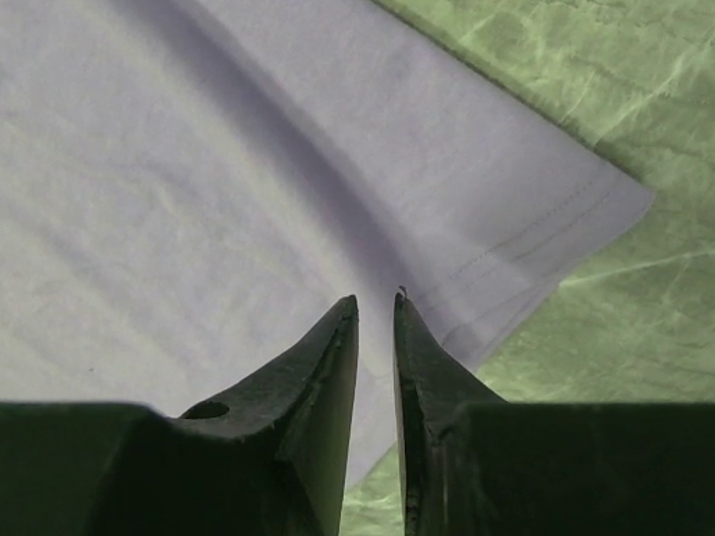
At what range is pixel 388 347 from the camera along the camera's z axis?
0.226 metres

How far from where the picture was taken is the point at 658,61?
0.138 m

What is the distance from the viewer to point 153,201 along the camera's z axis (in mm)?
208

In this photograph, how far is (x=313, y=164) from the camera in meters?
0.182

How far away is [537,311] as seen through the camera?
0.654ft

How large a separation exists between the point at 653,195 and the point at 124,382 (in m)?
0.255

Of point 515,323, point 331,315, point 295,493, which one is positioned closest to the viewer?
point 295,493

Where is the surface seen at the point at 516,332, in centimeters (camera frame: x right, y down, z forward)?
(6.1, 2.5, 20.8)

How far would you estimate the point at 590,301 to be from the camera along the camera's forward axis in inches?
7.53

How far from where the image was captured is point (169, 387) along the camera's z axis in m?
0.280

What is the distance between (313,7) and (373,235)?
0.254 ft

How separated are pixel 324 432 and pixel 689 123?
0.132 m

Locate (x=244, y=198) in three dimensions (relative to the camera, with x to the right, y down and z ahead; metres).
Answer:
(-0.040, -0.025, 0.198)

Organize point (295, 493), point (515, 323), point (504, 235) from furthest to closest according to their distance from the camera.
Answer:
point (515, 323), point (504, 235), point (295, 493)

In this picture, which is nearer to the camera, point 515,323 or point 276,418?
point 276,418

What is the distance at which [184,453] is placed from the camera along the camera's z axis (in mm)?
43

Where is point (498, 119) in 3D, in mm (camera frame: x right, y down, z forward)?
(41, -44, 156)

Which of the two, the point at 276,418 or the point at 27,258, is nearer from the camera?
the point at 276,418

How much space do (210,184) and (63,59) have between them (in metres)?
0.060

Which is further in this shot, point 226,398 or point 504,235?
point 504,235

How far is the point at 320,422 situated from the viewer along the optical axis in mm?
87

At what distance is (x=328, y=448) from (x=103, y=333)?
203mm
